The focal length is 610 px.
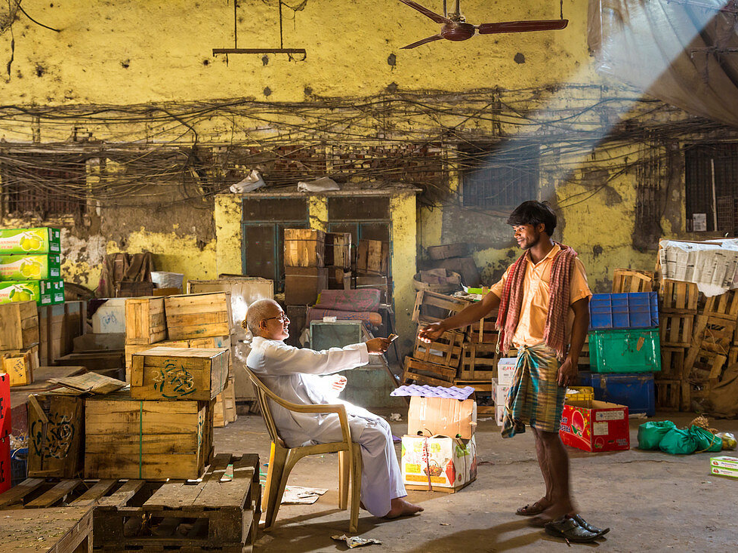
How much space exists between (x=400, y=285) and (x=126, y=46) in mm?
6438

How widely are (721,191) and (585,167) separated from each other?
233cm

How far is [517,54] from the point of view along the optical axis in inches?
430

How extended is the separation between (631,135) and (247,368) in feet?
30.5

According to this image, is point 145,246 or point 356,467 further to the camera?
point 145,246

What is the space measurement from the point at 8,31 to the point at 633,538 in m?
12.1

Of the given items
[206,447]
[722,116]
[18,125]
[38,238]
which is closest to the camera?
[206,447]

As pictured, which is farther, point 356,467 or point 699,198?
point 699,198

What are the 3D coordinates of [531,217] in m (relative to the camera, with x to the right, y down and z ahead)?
(1.00, -0.36, 3.76)

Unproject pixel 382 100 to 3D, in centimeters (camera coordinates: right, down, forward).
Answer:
(24, -313, 1084)

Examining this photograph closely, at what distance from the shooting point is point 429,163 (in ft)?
35.5

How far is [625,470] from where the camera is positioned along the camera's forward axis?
500 cm

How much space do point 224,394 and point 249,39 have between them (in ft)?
22.4

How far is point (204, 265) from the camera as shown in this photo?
35.1 feet

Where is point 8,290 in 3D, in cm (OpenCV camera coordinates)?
(-386, 15, 644)

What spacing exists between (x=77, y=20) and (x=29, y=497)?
10.2 meters

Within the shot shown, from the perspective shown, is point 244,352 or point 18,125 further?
point 18,125

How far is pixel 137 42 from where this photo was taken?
10712 mm

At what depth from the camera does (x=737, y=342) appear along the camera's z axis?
7.25m

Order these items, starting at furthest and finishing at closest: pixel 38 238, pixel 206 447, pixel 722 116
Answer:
pixel 722 116 > pixel 38 238 > pixel 206 447

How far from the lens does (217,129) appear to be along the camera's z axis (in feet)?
35.3

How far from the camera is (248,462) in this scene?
11.7ft

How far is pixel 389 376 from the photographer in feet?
23.4
